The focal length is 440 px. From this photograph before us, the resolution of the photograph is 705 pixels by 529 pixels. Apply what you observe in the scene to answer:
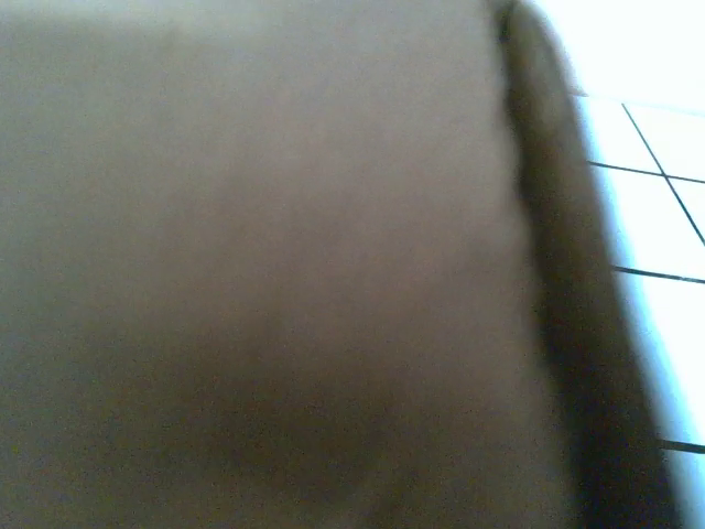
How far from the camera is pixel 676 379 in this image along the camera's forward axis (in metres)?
0.21

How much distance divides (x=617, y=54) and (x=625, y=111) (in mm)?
56

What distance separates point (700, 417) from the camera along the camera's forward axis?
0.654 feet

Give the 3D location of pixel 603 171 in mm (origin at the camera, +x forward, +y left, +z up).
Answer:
(310, -180, 70)

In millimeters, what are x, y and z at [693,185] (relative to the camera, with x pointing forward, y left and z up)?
(316, -250, 61)

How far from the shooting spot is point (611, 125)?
0.35 m

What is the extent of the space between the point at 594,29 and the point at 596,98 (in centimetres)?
5.6

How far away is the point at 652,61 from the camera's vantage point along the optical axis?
1.258ft

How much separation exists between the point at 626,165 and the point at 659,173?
2.6 centimetres

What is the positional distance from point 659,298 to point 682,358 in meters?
0.04

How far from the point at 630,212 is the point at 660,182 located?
2.07 inches

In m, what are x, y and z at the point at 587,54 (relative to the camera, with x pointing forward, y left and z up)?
(0.382, -0.209, 0.190)

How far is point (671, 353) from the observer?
22.0 cm

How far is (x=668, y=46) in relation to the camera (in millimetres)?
375

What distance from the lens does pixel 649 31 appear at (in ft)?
1.20

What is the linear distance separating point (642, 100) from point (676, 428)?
31.9cm

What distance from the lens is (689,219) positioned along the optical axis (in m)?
0.29

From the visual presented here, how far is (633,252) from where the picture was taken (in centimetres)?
26.1
